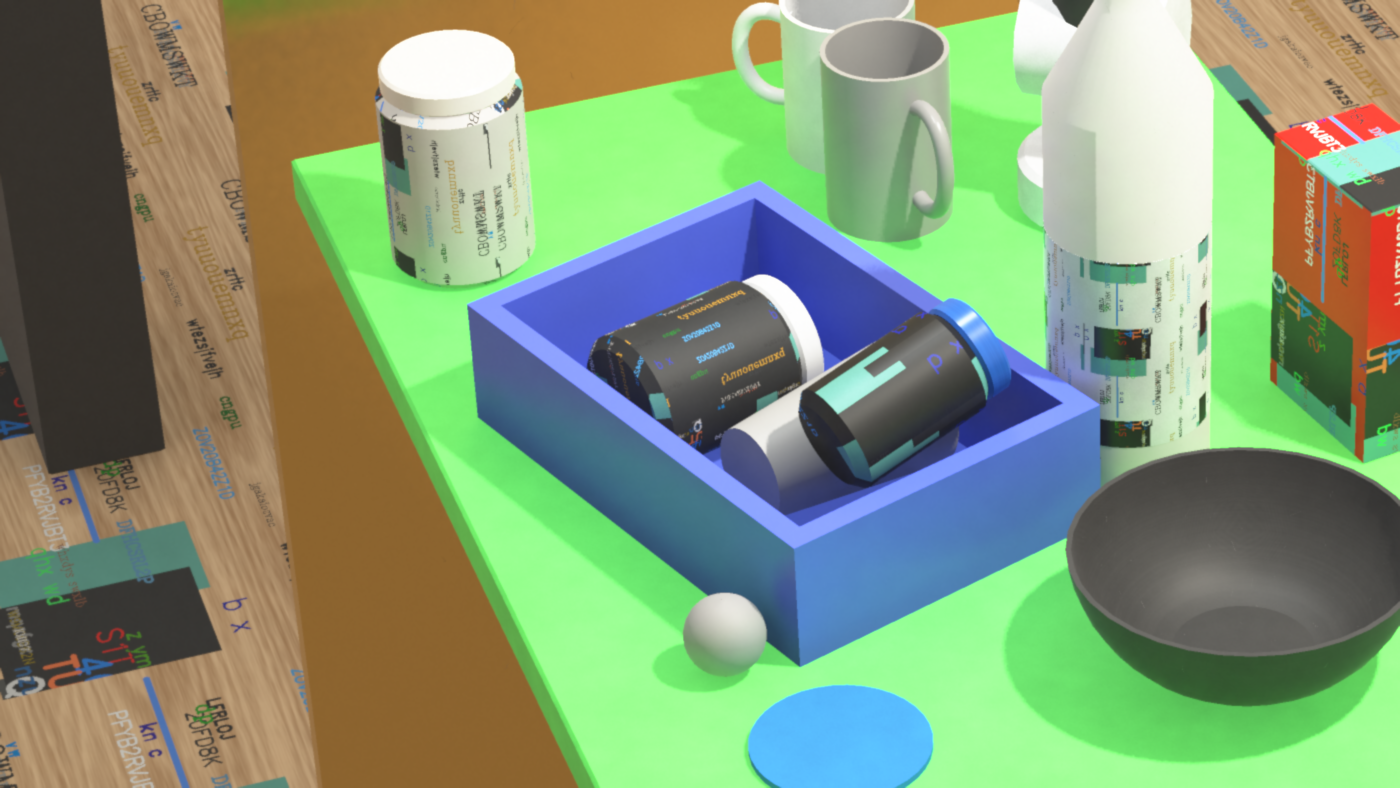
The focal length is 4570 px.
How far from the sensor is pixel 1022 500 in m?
2.39

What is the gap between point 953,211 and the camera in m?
2.71

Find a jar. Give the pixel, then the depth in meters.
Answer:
(455,159), 2.608 meters

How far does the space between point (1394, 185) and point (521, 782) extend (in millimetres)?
1069

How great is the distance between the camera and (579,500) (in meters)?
2.48

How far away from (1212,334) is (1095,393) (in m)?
0.19

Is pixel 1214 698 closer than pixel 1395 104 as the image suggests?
Yes

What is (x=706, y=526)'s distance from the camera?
237.1 centimetres

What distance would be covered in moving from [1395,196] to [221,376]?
2118 mm

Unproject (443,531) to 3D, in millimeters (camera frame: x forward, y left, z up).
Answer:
(3129, 175, -94)

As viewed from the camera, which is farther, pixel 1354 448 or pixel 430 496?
pixel 430 496

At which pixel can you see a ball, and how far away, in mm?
(724, 634), 2312 mm

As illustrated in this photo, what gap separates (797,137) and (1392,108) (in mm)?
2001

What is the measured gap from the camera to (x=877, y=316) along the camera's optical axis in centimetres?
252.2

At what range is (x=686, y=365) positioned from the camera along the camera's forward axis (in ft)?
8.03

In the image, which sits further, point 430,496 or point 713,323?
point 430,496

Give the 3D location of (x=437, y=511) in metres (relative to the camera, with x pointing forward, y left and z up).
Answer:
(3.118, 0.179, -0.080)

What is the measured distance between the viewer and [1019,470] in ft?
7.80

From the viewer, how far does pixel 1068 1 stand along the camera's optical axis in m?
2.60
